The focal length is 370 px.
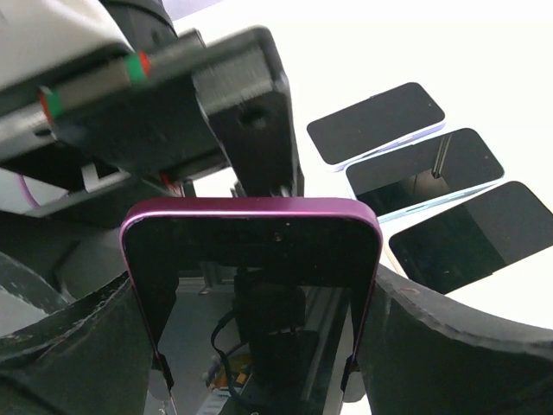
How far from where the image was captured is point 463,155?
401mm

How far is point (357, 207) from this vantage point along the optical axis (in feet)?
0.329

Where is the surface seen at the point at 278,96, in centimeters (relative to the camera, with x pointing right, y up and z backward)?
(0.0, 2.8, -9.4)

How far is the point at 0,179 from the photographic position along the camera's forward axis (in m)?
0.513

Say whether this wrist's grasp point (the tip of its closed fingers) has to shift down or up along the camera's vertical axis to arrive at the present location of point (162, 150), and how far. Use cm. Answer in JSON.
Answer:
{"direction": "up", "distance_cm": 3.9}

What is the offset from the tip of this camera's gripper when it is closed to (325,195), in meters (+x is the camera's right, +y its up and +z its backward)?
(0.064, 0.032, -0.274)

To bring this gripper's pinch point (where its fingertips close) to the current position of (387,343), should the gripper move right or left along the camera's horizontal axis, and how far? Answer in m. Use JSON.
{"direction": "right", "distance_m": 0.020}

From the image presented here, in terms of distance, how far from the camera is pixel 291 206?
0.100 meters

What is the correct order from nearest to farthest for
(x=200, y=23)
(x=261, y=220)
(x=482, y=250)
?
(x=261, y=220) < (x=482, y=250) < (x=200, y=23)

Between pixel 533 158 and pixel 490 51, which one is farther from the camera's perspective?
pixel 490 51

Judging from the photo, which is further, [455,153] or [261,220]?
[455,153]

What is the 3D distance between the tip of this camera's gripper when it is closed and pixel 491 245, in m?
0.289

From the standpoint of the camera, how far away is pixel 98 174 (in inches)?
5.58

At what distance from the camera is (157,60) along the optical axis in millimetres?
94

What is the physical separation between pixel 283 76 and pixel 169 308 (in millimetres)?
78

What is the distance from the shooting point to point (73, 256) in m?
0.146

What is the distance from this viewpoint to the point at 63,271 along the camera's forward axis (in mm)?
137

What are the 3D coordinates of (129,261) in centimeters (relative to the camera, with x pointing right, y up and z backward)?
(-4.3, -1.6, -10.7)

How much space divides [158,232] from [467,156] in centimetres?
38.2

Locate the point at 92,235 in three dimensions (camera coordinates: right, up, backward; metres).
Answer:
(-0.083, -0.013, -0.163)

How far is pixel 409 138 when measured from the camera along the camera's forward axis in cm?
42.0

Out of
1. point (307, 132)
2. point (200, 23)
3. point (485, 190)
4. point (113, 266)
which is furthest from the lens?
point (200, 23)

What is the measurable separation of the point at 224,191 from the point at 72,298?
30.8 centimetres

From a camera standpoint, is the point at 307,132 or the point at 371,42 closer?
the point at 307,132

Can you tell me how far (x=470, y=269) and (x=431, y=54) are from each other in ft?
0.942

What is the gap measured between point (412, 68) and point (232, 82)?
0.449 meters

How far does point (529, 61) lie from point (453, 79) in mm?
86
